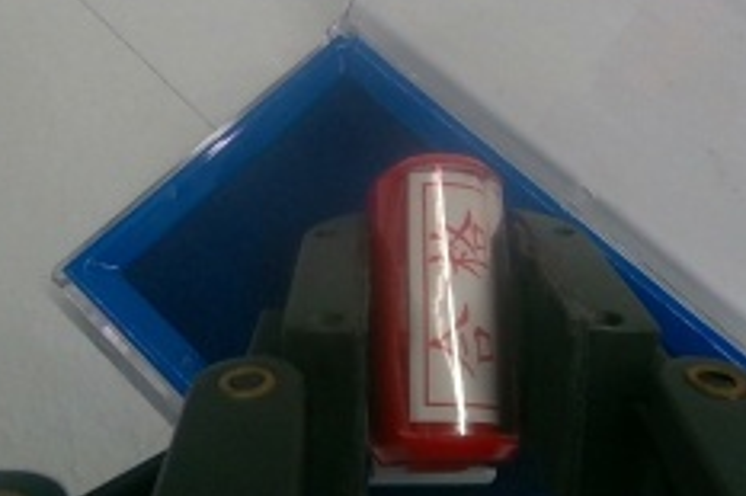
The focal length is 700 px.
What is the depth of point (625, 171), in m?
0.172
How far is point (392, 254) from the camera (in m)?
0.098
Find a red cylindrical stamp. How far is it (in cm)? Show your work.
Position in the image: (437, 209)
Edge pixels: (440, 154), (445, 468)
Apparent size = √((445 − 440)² + (468 − 154)²) = 314 px
Physical size ≈ 4.5 cm
Depth = focal length × physical size ÷ apparent size = 700 × 4.5 ÷ 314 = 10.0 cm
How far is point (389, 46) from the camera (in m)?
0.181
